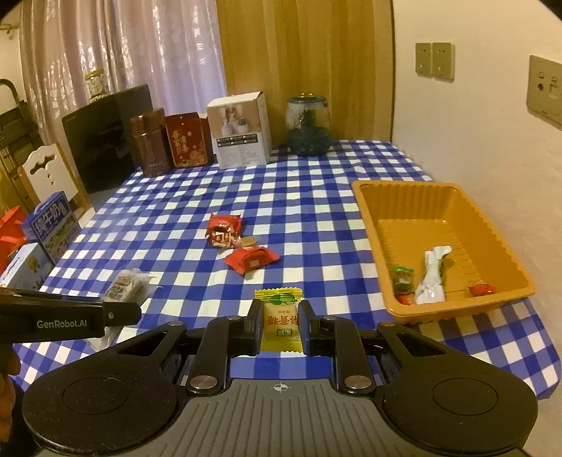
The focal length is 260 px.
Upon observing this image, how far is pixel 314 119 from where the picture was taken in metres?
0.62

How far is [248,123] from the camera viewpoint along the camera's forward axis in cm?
60.8

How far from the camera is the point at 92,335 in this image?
0.370 ft

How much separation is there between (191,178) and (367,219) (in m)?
0.51

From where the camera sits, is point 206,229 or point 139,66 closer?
point 206,229

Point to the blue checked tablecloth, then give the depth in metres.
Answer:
[316,197], 0.525 metres

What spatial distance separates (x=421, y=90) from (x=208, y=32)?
1302mm

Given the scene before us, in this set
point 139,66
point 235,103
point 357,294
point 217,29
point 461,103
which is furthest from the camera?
point 139,66

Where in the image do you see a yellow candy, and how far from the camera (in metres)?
(282, 322), 0.131 metres

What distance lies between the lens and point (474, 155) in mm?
378

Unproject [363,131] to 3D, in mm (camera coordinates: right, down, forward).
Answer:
(269, -357, 761)

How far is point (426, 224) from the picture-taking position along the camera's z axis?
0.42 meters

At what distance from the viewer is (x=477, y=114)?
0.34 metres

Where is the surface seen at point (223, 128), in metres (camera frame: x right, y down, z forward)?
(-0.145, -0.293, 0.621)

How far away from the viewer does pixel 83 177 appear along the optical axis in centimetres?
89.1

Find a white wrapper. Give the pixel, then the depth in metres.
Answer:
[433,281], 0.291 metres

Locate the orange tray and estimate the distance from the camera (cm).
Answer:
(415, 192), 41.4 cm

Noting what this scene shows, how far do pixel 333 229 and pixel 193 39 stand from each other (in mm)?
1529

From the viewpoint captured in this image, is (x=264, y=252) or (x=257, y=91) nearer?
(x=264, y=252)

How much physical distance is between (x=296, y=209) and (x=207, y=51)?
4.476 ft

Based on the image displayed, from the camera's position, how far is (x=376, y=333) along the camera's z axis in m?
0.09
